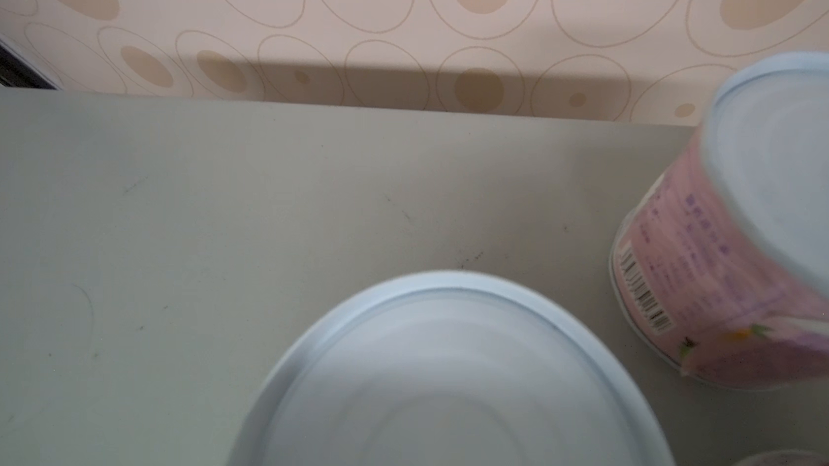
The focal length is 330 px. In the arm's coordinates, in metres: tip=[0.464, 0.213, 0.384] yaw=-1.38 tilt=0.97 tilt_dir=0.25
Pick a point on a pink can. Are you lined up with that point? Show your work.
Pink can: at (775, 241)
Where the gripper would land if lowered straight down: (450, 436)
Error right in the image ≈ 0.073 m
Error up in the image ≈ 0.033 m
Image right, in the arm's axes = (cos(yaw), sin(yaw)) = (cos(-1.38), sin(-1.38)) = (0.190, -0.982)
Image up, in the arm's axes = (-sin(yaw), cos(yaw)) = (0.982, 0.190)
Move = error right × image right + error up × image up = 0.073 × (0.190, -0.982) + 0.033 × (0.982, 0.190) = (0.046, -0.065) m
Goal = tip + move = (0.464, 0.213) + (0.046, -0.065) = (0.510, 0.148) m
Length of the move = √(0.046² + (-0.065)²) = 0.080 m
Lined up (within 0.02 m)? 0.080 ≥ 0.02, so no
